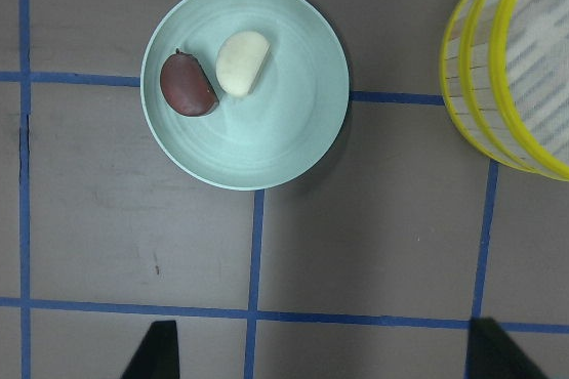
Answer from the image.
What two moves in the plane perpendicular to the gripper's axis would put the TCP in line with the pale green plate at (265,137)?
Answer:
Left 3.1cm, then up 4.6cm
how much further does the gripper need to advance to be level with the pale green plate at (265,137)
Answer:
32.7cm
